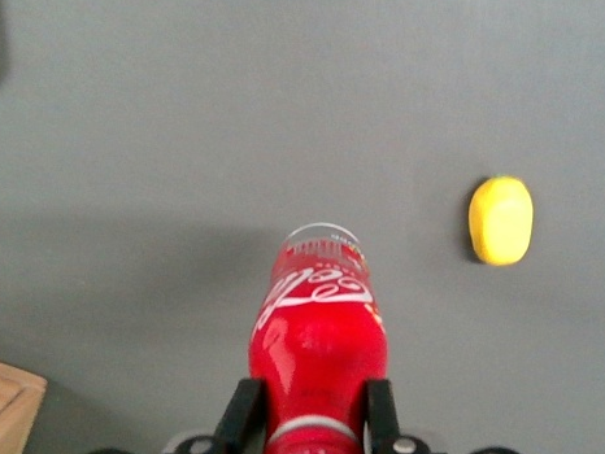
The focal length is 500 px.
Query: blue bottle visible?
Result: No
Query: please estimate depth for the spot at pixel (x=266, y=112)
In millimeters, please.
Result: 435
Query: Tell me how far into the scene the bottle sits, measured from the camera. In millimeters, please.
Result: 161
